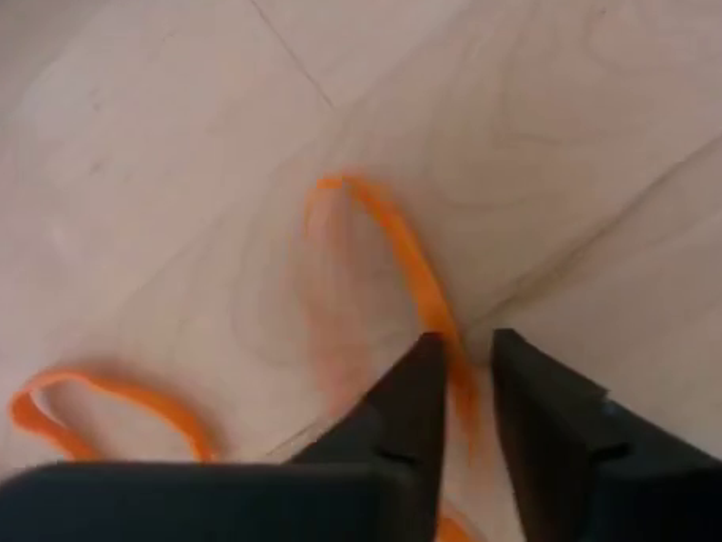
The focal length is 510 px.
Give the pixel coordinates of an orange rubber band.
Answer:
[421, 278]

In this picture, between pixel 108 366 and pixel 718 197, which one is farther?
pixel 108 366

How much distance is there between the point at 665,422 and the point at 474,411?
38 millimetres

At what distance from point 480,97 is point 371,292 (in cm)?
4.2

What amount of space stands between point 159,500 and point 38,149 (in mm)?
98

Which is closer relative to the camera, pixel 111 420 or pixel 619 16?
pixel 619 16

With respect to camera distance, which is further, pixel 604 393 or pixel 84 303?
pixel 84 303

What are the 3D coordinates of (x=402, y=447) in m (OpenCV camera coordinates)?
(0.005, 0.021, 0.060)

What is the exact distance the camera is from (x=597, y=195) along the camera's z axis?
8.8 cm

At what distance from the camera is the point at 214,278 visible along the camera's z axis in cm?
10.9

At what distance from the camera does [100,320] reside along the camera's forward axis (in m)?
0.117

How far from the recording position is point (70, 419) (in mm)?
125

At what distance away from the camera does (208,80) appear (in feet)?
0.327

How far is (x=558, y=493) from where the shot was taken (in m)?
0.066

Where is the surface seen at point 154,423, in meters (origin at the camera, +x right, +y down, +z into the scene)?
(-0.046, 0.034, 0.121)

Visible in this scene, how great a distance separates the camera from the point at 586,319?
0.093 m

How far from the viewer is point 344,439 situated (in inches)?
2.47

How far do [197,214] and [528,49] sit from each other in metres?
0.070
